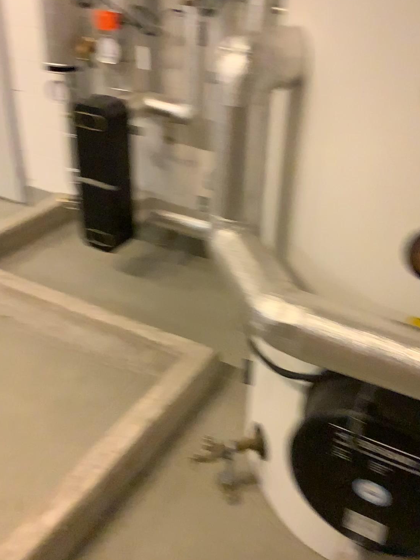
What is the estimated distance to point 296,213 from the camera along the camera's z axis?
3.89 feet

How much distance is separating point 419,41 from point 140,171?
1.87 m

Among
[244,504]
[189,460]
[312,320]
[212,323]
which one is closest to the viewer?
[312,320]

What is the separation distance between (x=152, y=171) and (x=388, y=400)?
5.84 ft

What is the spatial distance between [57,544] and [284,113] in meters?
1.12

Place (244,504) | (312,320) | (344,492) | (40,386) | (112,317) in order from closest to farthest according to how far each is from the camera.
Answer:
(312,320)
(344,492)
(244,504)
(40,386)
(112,317)

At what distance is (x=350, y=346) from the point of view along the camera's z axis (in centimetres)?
100

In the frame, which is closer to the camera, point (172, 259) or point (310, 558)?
point (310, 558)

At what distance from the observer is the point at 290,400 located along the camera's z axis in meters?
1.61

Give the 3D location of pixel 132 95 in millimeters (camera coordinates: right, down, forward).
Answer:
(-319, -757, 2532)

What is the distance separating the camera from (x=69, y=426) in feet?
6.33

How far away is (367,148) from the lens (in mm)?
1071

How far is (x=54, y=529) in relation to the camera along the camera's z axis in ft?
4.90

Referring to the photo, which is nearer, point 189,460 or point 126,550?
point 126,550

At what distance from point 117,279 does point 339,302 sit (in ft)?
5.58

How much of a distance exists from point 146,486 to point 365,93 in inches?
48.4

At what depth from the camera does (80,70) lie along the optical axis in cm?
266

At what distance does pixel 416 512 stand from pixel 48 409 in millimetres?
1204

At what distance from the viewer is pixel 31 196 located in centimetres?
325

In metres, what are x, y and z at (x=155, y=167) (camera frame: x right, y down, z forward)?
(-0.24, -0.49, 2.69)

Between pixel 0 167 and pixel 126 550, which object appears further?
pixel 0 167

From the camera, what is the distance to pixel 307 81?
3.49 ft

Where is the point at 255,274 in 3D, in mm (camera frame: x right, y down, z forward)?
(86, -11, 1147)
